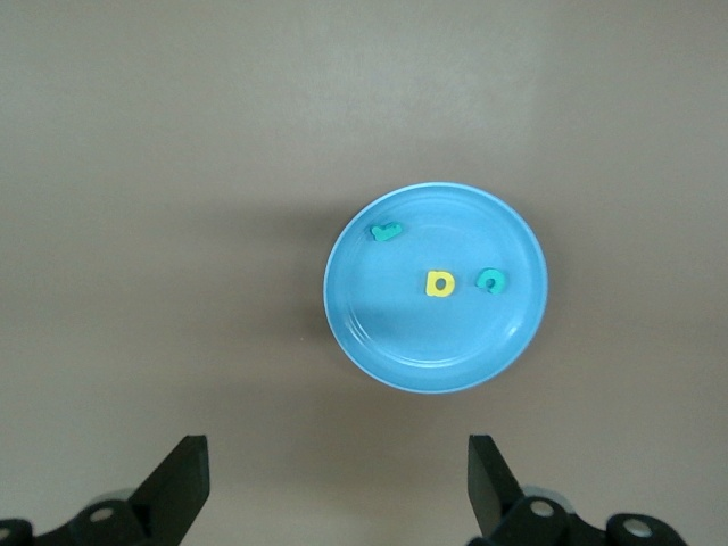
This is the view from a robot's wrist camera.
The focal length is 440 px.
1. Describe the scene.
A round blue plate sits on a plain, greyish-beige surface, with three small colourful pieces on it. One piece is yellow and the other two are teal green. Two black gripper fingers reach in from the bottom corners.
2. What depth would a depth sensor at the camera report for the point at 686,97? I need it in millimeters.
359mm
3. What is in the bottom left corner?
It is a black gripper finger.
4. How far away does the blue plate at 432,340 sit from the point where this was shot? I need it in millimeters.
419mm
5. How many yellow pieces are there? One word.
One
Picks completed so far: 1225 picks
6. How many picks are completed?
So far, 1225 picks have been completed.
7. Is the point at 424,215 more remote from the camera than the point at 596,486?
no
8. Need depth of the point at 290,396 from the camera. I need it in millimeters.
440mm
